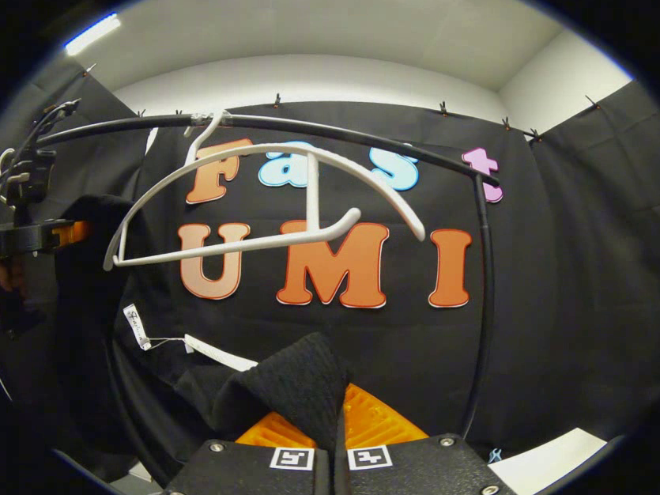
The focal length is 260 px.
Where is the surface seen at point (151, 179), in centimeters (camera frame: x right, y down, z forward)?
(-84.6, -38.1, 95.2)

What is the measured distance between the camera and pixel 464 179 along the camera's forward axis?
0.89m

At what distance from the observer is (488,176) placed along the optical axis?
36.6 centimetres

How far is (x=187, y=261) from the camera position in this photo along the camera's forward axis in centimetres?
93.0

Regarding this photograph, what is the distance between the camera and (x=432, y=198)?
894 mm

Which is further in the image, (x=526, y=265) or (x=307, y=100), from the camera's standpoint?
(x=307, y=100)

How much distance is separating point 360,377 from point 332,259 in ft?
1.60

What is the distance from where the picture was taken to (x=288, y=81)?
1112 mm

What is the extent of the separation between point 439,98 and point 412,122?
502mm

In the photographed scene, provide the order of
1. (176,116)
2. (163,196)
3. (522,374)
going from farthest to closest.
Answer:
(163,196), (522,374), (176,116)

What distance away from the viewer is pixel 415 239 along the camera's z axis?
877 mm

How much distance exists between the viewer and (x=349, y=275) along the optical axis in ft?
2.87

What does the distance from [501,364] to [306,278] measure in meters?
0.88

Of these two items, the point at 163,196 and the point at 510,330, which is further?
the point at 163,196

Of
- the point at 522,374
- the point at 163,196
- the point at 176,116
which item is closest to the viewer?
the point at 176,116

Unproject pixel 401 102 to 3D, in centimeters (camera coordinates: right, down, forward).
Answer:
(37.4, -86.7, 109.1)

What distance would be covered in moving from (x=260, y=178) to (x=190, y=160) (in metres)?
0.79

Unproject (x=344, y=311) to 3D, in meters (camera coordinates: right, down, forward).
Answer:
(0.049, 0.245, 0.837)

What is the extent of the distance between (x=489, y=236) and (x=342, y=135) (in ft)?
0.88

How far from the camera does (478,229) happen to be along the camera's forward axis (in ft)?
2.80

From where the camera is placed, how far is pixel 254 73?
114.5 centimetres

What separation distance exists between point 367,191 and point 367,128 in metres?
0.33
